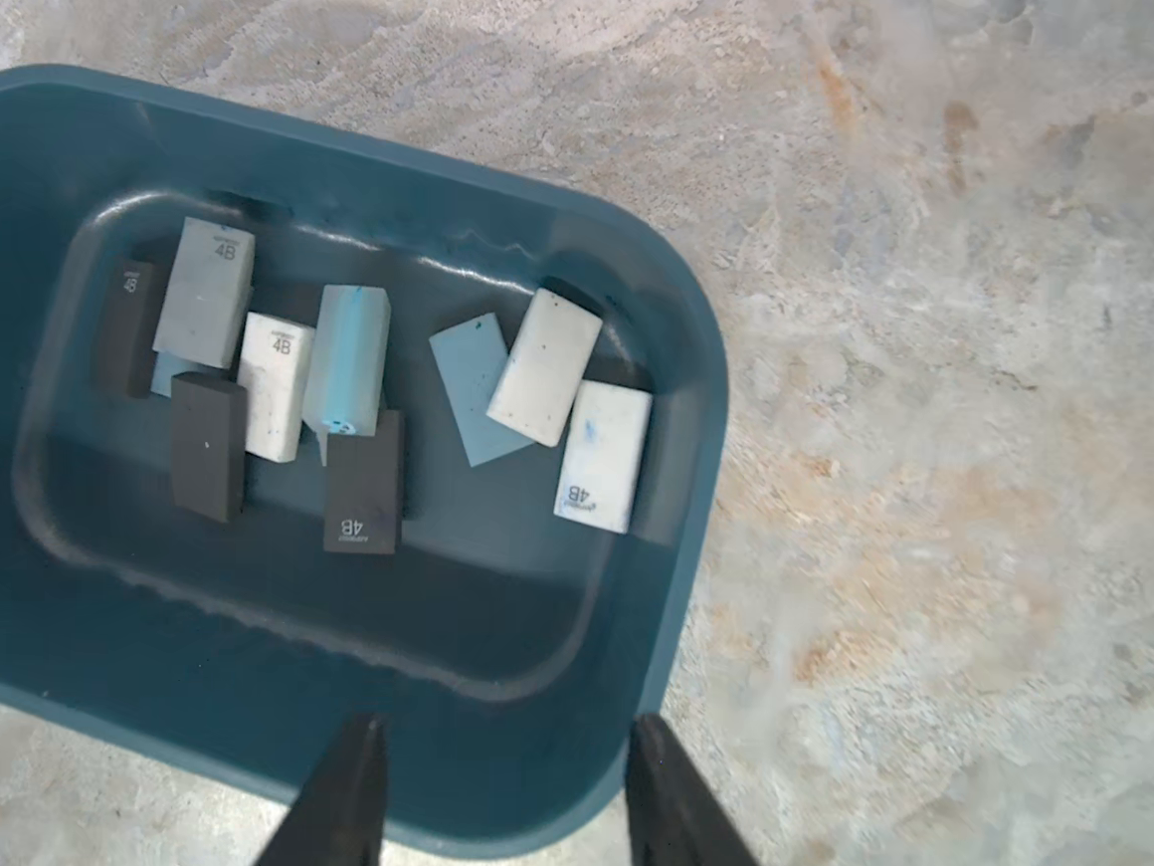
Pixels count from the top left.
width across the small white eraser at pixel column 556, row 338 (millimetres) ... 25
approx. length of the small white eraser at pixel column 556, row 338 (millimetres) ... 44
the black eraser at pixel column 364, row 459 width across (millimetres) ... 25
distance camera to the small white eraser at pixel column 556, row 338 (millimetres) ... 224
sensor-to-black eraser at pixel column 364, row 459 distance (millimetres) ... 222
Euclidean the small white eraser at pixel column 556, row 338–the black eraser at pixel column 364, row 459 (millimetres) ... 73
